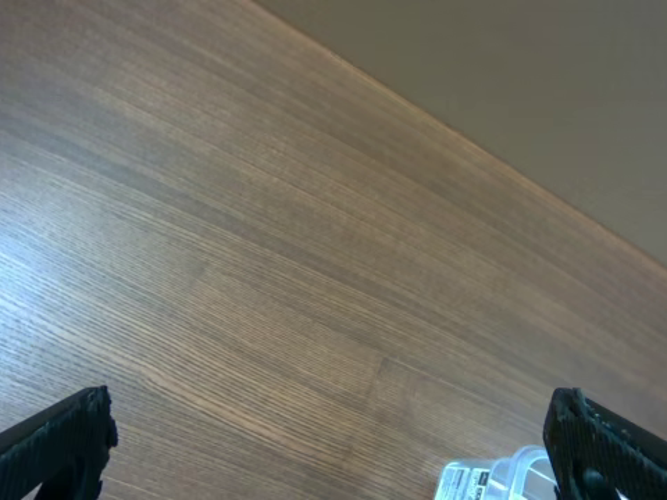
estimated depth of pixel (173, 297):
33.6 cm
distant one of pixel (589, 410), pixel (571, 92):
pixel (571, 92)
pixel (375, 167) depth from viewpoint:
45.4 cm
